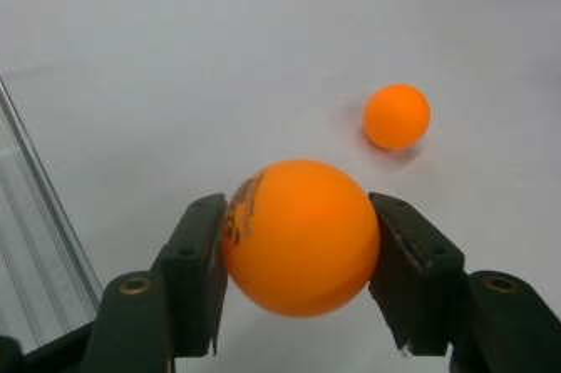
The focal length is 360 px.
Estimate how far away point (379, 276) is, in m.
0.086
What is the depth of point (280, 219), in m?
0.076
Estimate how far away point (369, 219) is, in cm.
8.4
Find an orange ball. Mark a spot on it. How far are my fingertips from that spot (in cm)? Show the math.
Where the fingertips would meet: pixel (292, 224), depth: about 11.4 cm
Orange ball: pixel (302, 228), depth: about 7.6 cm
Forward = object depth - fingertip depth = 7.6 - 11.4 = -3.8 cm
Right of the fingertips: about -0.1 cm
Down from the fingertips: about -0.2 cm
Straight-line distance = sqrt(forward^2 + right^2 + down^2) = sqrt((-3.8)^2 + (-0.1)^2 + (-0.2)^2) = 3.8 cm
